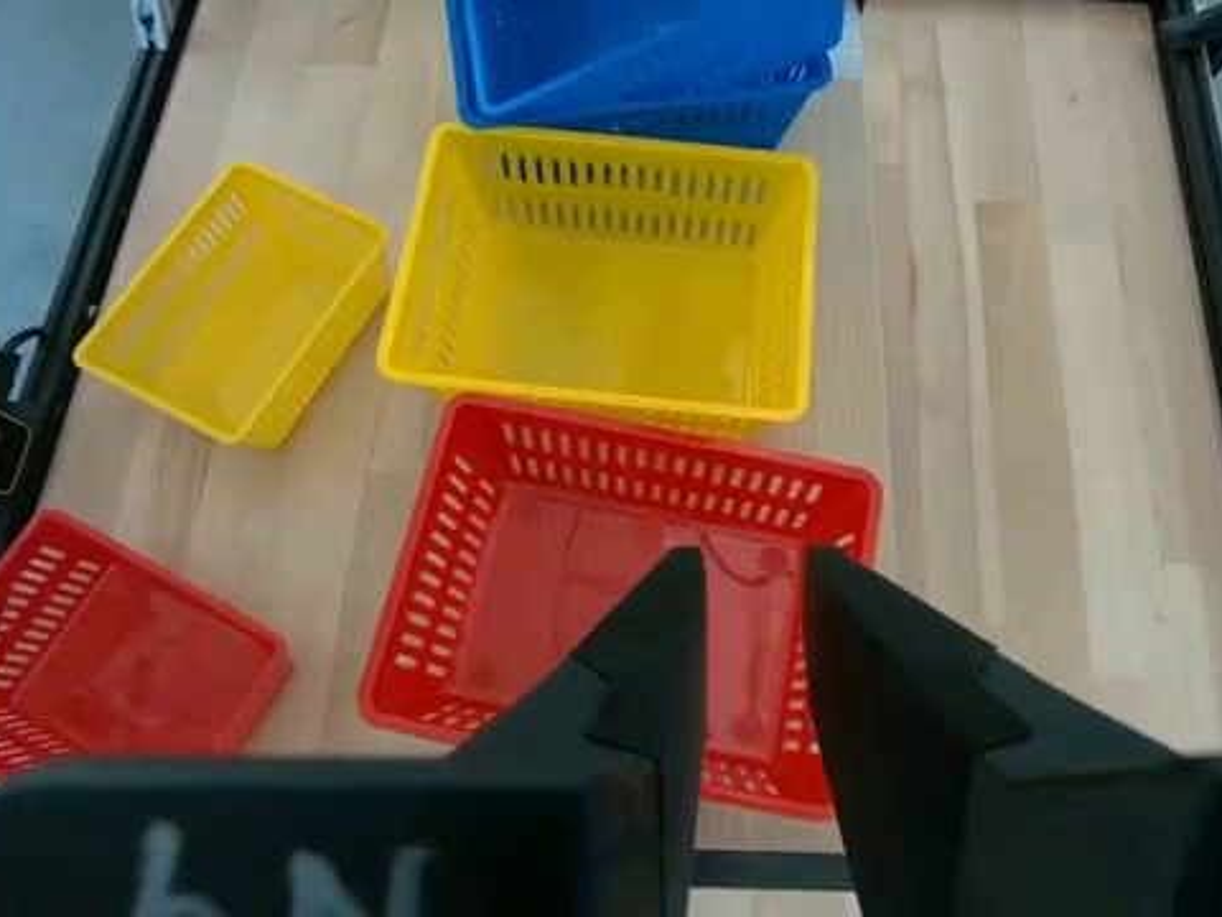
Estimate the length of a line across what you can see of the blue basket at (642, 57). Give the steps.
Actual size ≈ 12.9 cm
Opposite edges: (472, 62), (787, 62)
Size in the image = 787 − 472 = 315 px
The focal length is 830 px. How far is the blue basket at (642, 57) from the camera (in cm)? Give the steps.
Distance from the camera = focal length × actual size ÷ size in the image = 830 × 12.9 ÷ 315 = 34.0 cm
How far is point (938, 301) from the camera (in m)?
0.537
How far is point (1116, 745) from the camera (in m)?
0.061
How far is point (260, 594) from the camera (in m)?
0.465
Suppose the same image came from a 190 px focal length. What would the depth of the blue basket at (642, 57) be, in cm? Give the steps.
Distance from the camera = focal length × actual size ÷ size in the image = 190 × 12.9 ÷ 315 = 7.8 cm
